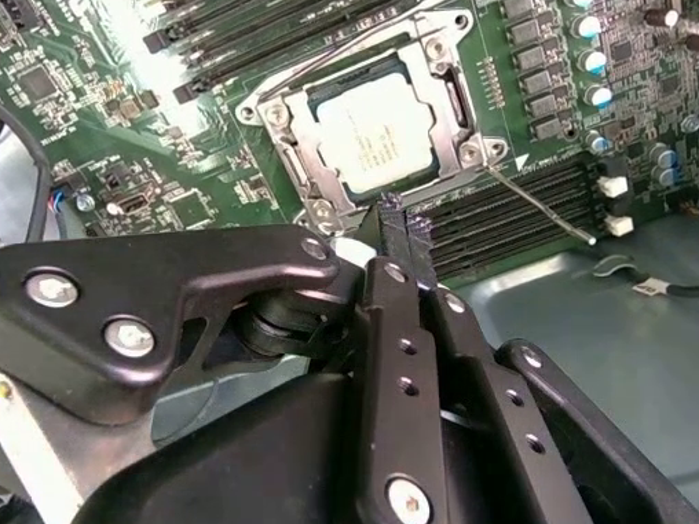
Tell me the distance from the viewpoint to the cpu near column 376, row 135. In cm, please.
Maybe 22.9 cm.
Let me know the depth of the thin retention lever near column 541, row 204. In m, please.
I'd estimate 0.250 m.
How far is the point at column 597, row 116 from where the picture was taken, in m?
It's roughly 0.234 m from the lens.
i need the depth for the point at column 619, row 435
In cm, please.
Roughly 10.4 cm from the viewpoint.
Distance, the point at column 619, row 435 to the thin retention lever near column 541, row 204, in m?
That's roughly 0.162 m.
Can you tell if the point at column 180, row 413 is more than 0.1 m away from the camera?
yes
